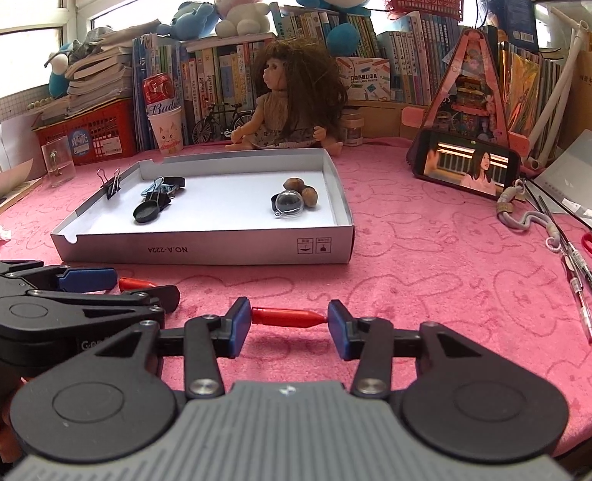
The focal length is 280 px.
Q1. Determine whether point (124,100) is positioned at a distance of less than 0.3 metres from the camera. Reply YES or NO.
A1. NO

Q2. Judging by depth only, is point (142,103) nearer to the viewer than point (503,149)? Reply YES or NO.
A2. NO

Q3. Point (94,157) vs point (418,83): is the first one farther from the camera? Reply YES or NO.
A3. YES

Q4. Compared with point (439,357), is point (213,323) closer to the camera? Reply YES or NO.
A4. NO

